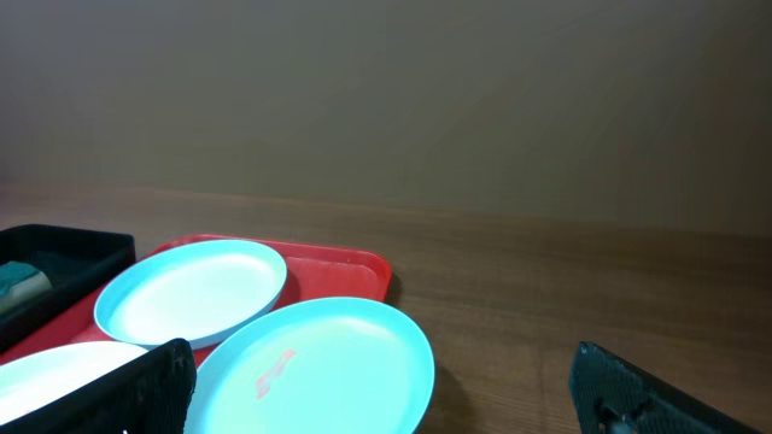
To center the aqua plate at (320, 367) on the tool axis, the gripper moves 5.2 cm left and 17.5 cm down.
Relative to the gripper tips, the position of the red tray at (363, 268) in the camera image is higher.
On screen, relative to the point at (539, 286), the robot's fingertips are lower.
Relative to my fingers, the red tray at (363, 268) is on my left.
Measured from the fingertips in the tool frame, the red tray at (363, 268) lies 2.5 cm left, 18.1 cm down and 32.9 cm forward.
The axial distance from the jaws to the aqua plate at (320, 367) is 16.8 cm.
